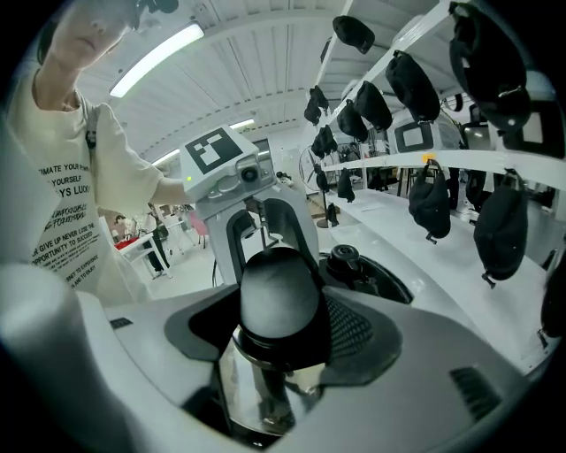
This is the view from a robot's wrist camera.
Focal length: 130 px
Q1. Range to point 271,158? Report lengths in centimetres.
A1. 425.5

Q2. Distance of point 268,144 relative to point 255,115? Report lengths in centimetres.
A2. 127.5

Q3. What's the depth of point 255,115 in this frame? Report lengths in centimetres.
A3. 308.4

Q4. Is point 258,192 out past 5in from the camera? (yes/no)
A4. Yes

